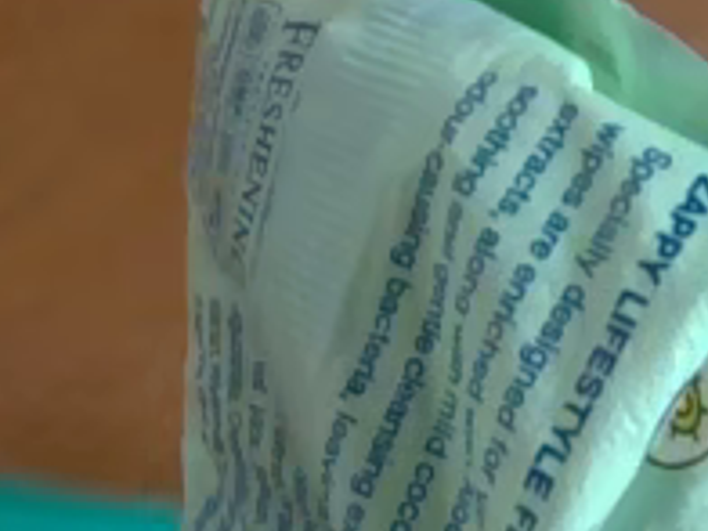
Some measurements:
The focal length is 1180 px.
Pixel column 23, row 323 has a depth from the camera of 0.22 metres.
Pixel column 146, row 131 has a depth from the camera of 0.23 metres.
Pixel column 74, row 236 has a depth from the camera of 0.22 metres.
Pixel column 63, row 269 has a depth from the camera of 0.22 metres.
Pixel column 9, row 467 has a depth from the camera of 0.22 metres.
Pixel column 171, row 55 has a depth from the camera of 0.23 metres.
